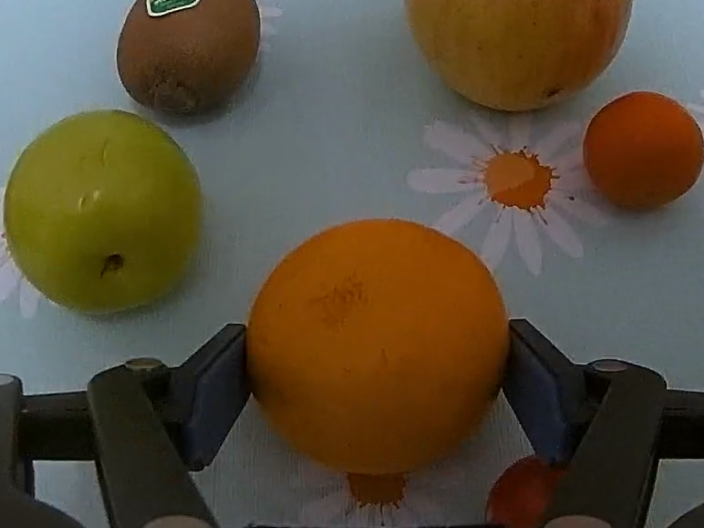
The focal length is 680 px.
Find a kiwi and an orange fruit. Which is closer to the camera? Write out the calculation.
Kiwi: pixel (191, 35), depth: about 20.7 cm
Orange fruit: pixel (378, 331), depth: about 12.5 cm
Compare the depths: 12.5 < 20.7
Closer to the camera: orange fruit
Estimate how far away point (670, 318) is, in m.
0.182
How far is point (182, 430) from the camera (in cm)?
10.2
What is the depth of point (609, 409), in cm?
8.8
